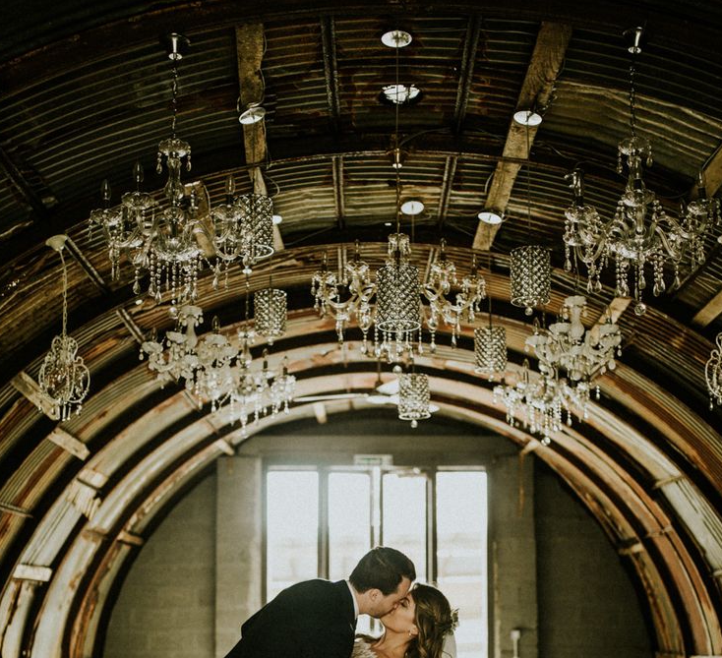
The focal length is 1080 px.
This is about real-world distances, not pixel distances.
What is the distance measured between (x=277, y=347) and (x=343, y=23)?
22.9 feet

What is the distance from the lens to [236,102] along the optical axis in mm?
7393

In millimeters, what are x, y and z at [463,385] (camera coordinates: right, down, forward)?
(1431, 780, 15014)

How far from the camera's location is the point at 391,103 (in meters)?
7.79

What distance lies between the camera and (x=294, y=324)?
12.5 metres

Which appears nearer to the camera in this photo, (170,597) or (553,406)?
(553,406)

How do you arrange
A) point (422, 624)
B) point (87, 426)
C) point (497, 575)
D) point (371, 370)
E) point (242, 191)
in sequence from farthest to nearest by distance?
point (497, 575), point (371, 370), point (87, 426), point (242, 191), point (422, 624)

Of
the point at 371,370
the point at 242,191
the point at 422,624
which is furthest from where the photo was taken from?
the point at 371,370

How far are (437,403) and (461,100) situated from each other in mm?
9711

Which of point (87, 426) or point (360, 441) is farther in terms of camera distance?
point (360, 441)

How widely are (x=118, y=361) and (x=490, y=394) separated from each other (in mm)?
5754

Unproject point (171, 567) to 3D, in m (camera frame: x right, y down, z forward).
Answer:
(-3.24, 4.07, 18.47)

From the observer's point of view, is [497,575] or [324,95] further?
[497,575]

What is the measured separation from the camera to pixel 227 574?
59.2 feet

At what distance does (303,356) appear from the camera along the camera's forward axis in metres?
14.1

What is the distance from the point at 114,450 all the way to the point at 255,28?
8.49 metres

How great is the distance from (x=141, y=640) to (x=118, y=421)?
6.72 meters

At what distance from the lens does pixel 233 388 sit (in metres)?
10.3

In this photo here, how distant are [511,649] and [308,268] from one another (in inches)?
368

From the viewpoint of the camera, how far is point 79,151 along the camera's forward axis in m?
7.43

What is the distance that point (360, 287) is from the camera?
28.6 feet

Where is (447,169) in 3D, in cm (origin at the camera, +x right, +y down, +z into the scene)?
(71, -132, 891)

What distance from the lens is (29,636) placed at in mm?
13614
